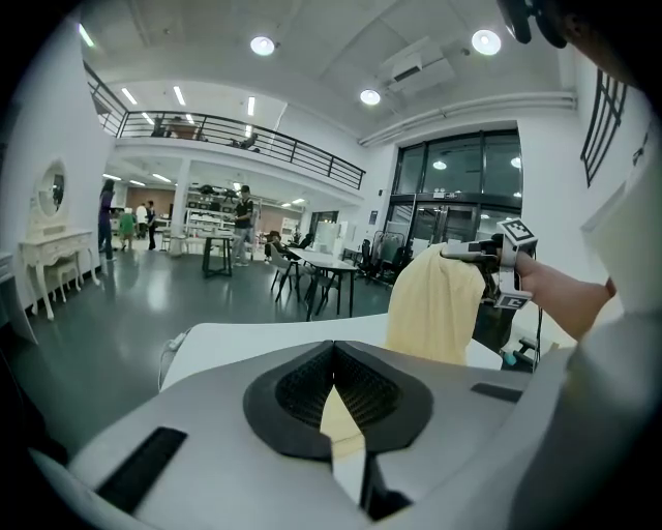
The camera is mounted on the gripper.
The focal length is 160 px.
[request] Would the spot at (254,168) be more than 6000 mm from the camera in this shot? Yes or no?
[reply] no
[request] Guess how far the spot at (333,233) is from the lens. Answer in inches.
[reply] around 240.0 in
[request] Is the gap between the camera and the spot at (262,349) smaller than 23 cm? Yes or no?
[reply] no
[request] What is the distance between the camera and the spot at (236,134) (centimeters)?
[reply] around 326.5 cm
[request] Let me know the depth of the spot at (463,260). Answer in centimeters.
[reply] around 24.3 cm
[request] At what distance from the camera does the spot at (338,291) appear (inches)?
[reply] around 83.3 in
